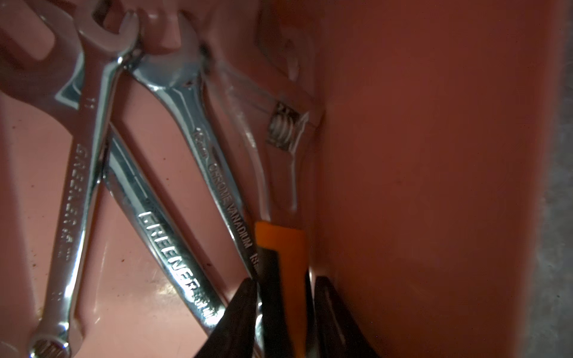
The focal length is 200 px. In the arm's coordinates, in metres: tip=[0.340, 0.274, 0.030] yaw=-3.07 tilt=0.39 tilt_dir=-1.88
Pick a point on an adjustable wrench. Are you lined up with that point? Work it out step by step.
Adjustable wrench: at (281, 248)
Going straight down, the gripper lands at: (284, 290)
Gap right in the image ≈ -0.004 m
Gap up in the image ≈ 0.026 m
Image right, in the arm's axes = (cos(yaw), sin(yaw)) = (cos(-3.07), sin(-3.07)) = (-0.997, -0.072)
Image up, in the arm's axes = (-sin(yaw), cos(yaw)) = (0.072, -0.997)
Move = gap right × image right + gap up × image up = -0.004 × (-0.997, -0.072) + 0.026 × (0.072, -0.997) = (0.006, -0.026) m
Target = tip + move = (0.340, 0.274) + (0.006, -0.026) = (0.346, 0.248) m
Length of the move = √(0.006² + (-0.026)²) = 0.027 m
Lined up (within 0.02 m)? 0.027 ≥ 0.02, so no
